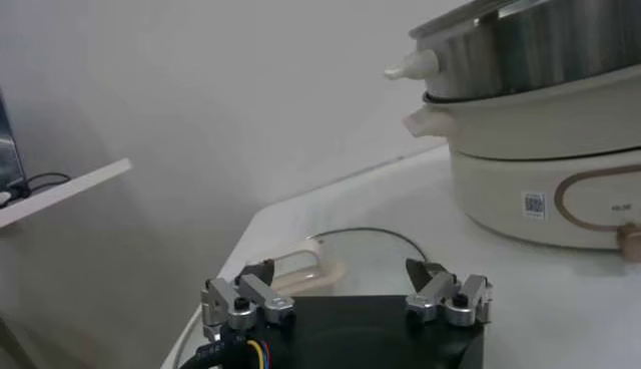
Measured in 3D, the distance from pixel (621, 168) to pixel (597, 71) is 7.1cm.
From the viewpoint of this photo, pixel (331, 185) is 71.3cm away.
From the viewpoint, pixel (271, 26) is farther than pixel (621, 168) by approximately 38.5cm.
